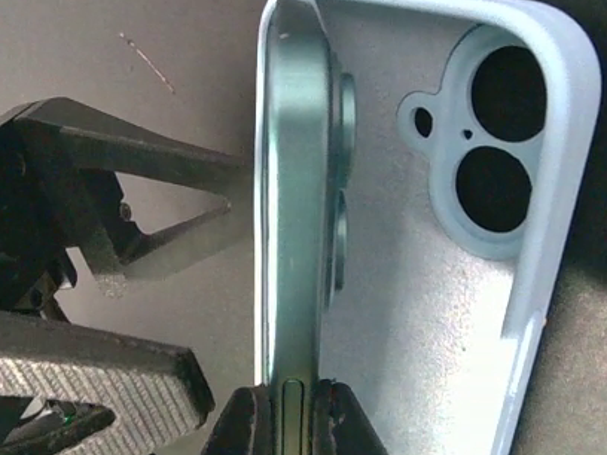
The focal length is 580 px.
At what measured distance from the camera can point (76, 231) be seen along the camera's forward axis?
177 millimetres

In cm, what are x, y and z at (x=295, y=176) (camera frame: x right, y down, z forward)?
(-0.1, -0.6, 7.1)

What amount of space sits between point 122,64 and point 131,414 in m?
0.156

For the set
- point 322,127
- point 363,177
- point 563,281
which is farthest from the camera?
point 363,177

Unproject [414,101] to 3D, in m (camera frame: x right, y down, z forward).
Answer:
(0.021, -0.024, 0.113)

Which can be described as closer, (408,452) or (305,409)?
(305,409)

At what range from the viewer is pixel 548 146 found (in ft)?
0.294

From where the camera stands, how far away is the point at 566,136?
0.288 ft

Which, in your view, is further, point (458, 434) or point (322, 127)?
point (458, 434)

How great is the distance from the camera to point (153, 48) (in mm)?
195

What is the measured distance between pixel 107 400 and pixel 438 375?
7.1 cm

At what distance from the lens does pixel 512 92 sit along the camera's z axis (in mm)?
100

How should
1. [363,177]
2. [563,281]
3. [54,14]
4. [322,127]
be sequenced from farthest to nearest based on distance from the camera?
[54,14] → [363,177] → [563,281] → [322,127]

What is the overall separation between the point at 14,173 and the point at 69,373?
0.288ft

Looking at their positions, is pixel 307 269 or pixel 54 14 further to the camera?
pixel 54 14

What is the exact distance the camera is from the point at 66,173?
0.543ft

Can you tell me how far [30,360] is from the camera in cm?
9.4

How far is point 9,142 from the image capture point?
15.9 cm

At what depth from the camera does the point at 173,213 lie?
22.0 cm

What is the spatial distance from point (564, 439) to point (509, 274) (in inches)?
1.36

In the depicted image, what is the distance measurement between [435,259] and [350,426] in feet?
0.177

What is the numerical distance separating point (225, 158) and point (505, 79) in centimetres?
7.9

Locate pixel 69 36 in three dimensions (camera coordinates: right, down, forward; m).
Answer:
(-0.106, -0.086, 0.254)
